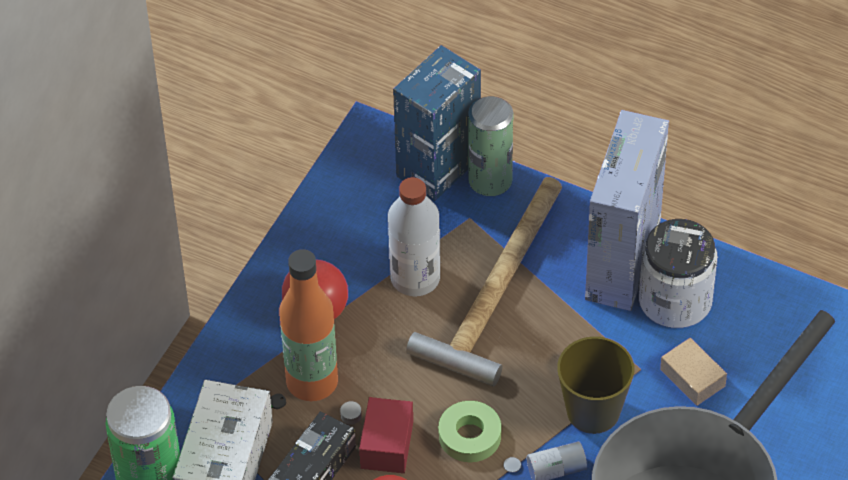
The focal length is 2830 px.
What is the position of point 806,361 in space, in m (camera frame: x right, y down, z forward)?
(0.443, 0.141, 3.271)

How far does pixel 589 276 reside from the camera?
10.787ft

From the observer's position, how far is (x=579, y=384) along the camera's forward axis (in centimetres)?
323.2

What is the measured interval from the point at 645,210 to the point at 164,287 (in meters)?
1.00

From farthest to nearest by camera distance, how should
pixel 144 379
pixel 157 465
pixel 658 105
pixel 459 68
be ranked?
pixel 658 105, pixel 144 379, pixel 459 68, pixel 157 465

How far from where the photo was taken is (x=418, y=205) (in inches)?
126.87

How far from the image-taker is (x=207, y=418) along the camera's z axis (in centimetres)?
315.7

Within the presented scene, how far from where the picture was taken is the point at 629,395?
3.25 metres

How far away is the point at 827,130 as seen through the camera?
4.33 meters

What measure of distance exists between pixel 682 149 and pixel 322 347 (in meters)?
1.28

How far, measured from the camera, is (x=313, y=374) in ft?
10.51

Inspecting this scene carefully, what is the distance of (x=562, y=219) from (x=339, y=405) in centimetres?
37.5

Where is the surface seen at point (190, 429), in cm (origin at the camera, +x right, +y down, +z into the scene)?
(-26.0, 21.1, 314.9)

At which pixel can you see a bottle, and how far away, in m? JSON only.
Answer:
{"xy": [308, 332], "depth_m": 3.136}

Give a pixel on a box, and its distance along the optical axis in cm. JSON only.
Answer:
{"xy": [625, 208], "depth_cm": 316.8}

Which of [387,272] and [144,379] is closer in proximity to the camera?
[387,272]

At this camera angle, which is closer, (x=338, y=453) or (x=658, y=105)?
(x=338, y=453)

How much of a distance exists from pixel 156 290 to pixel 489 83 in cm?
70.8

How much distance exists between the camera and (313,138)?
14.231ft
